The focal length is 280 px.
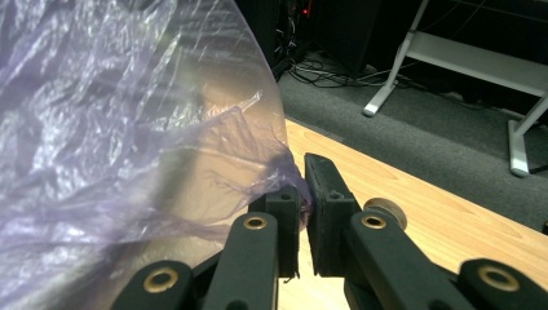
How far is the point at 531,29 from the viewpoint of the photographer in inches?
56.13

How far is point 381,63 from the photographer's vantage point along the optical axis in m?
1.850

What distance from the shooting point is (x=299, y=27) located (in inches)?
72.75

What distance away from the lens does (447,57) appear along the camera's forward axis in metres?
1.571

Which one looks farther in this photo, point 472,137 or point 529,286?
point 472,137

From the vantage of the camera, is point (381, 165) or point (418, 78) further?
point (418, 78)

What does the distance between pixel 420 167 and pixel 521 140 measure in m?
0.671

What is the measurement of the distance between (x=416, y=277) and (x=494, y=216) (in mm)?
371

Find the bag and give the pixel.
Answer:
(118, 109)

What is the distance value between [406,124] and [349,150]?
1368 mm

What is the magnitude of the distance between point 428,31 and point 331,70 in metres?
0.606

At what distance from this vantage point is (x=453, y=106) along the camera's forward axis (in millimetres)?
1762

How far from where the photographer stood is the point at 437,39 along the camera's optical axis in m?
1.571

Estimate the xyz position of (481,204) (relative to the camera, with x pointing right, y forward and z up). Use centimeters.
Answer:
(90.8, 121.7, -21.7)

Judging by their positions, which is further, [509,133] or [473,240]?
[509,133]

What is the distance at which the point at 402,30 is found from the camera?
5.416 ft

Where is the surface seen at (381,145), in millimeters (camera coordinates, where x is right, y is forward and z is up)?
(554, 1431, 50)

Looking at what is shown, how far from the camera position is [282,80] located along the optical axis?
180.2 cm
